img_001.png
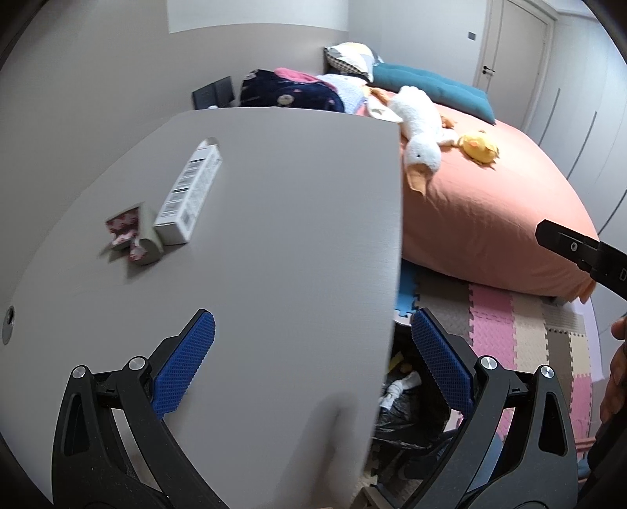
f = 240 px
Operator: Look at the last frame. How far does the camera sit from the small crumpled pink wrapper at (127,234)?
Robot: Roughly 18.7 cm.
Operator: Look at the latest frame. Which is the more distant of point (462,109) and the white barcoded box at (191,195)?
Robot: The more distant is point (462,109).
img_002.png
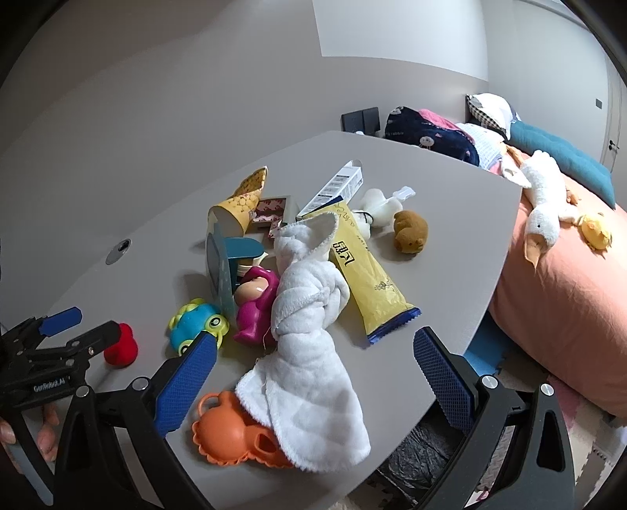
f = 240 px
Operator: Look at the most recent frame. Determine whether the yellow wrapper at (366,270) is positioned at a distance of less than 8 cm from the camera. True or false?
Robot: False.
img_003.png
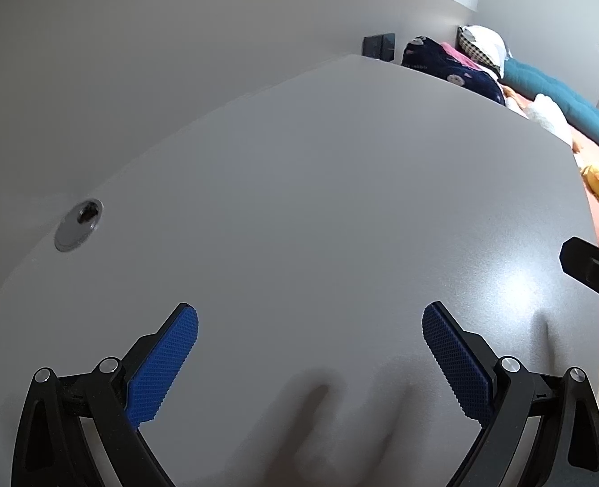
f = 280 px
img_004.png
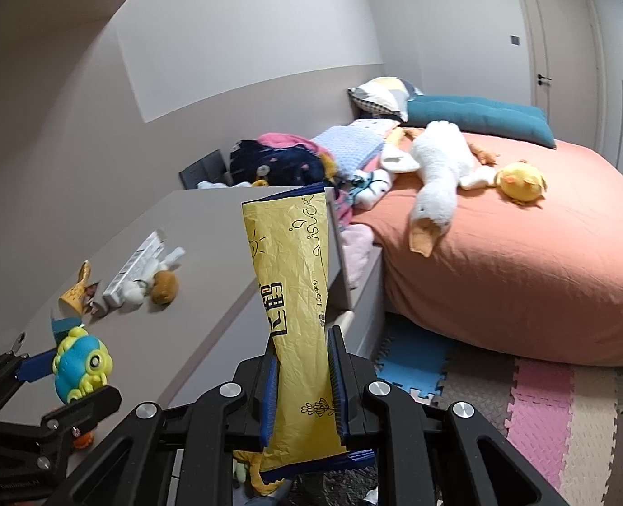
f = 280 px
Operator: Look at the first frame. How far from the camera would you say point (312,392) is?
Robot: Around 12.9 cm.
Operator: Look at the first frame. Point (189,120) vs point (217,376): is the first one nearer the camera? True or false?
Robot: False.
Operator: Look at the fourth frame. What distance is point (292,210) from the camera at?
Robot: About 14.1 cm from the camera.
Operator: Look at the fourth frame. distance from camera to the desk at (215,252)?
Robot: I'd say 38.8 cm.
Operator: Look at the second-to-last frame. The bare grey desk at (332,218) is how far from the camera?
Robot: That's 20.0 cm.
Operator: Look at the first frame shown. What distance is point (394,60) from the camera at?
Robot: Approximately 198.5 cm.
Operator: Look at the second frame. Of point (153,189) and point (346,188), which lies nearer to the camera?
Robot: Point (346,188) is nearer the lens.
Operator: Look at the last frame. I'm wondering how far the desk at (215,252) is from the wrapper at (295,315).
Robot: Somewhere around 30.7 cm.
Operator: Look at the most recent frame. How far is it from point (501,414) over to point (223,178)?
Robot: They're about 123.5 cm apart.
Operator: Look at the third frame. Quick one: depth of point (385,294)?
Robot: I'd estimate 16.2 cm.
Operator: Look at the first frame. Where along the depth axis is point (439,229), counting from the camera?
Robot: I'd estimate 82.7 cm.
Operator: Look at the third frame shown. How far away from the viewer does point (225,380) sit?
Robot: 13.3 cm.
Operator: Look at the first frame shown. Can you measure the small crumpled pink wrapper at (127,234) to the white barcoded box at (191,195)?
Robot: Around 7.9 cm.
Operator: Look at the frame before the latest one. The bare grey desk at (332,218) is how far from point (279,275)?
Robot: Roughly 5.9 cm.
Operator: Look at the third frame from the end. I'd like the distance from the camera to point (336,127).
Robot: The camera is 58.8 cm from point (336,127).
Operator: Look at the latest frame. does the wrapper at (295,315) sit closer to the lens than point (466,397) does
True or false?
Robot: True.
